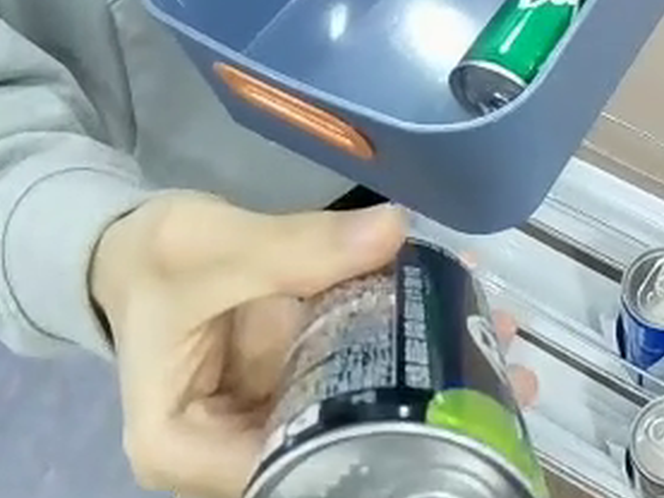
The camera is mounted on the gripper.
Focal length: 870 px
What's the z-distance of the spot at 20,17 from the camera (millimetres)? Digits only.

474

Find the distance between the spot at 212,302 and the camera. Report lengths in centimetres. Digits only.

24.0

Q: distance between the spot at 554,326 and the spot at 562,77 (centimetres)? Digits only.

32.7

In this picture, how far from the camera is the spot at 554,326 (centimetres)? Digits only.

59.7

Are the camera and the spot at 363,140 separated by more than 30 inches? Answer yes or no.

No.

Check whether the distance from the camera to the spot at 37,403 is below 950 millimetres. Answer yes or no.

No.

